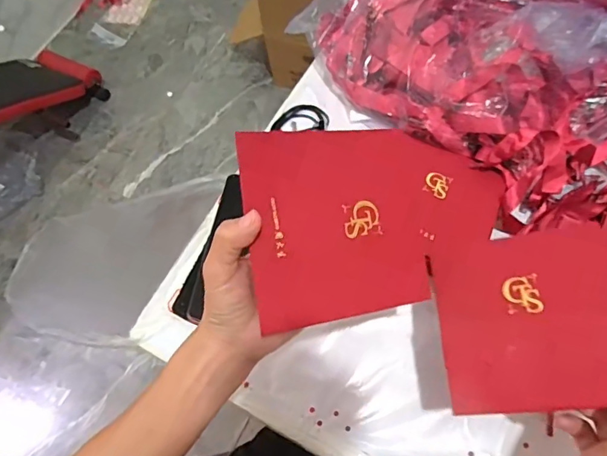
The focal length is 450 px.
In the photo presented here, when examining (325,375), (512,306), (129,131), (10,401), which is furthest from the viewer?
(129,131)

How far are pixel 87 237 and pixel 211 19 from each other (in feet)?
4.447

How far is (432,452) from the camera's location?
1.375 feet

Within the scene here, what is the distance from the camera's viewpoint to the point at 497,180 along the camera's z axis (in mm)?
498

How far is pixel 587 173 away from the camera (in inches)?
20.29

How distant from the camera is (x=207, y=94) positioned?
1.652m

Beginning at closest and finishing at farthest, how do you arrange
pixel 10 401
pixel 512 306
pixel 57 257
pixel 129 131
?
pixel 512 306
pixel 57 257
pixel 10 401
pixel 129 131

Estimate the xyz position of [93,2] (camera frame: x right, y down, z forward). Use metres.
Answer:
(-0.798, -0.857, 1.779)

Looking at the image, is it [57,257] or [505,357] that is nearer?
[505,357]

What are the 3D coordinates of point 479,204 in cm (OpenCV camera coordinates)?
(19.3, -2.5, 48.5)

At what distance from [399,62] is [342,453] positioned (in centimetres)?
42.5

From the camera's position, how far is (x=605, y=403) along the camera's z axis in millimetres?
310

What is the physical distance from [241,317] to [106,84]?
1.562m

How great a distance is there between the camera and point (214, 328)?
0.334 meters

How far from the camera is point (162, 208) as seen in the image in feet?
1.892

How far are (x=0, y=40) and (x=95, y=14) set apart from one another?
33.5cm

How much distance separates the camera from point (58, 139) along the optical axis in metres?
1.597

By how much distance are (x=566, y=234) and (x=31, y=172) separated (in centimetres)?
155.3

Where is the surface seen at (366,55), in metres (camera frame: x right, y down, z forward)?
(0.076, -0.208, 0.541)

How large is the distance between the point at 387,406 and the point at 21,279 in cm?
46.2

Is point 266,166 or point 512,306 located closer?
point 266,166

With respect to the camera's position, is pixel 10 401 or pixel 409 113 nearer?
pixel 409 113

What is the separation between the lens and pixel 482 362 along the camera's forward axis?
1.145ft
